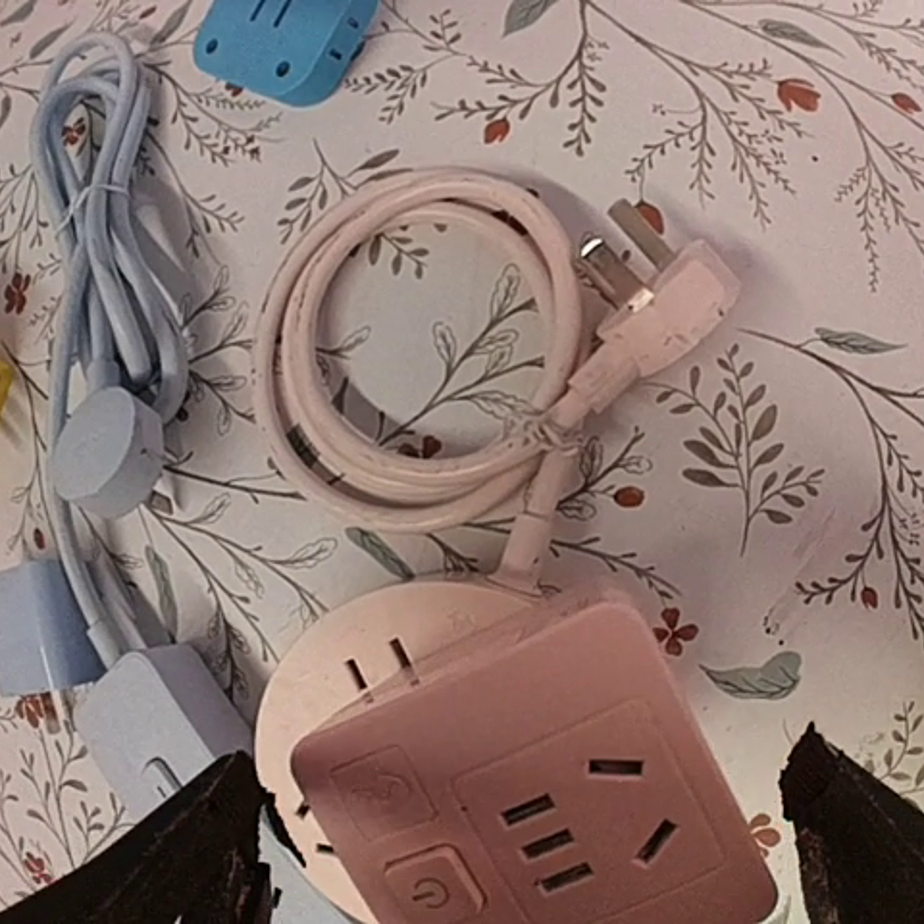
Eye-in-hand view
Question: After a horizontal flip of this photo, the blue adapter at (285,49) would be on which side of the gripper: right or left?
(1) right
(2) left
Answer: 1

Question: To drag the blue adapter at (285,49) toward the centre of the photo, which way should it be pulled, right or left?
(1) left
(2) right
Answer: 2

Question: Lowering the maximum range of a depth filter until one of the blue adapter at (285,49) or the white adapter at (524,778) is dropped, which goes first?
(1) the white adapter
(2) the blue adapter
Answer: 2

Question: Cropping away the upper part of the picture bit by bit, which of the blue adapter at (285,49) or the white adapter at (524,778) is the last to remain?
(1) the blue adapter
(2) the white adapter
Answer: 2

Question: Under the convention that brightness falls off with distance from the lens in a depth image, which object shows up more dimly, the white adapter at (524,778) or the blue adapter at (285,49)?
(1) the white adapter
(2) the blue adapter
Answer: 2

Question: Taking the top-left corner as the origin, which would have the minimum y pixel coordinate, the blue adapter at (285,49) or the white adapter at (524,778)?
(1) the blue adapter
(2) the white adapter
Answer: 1

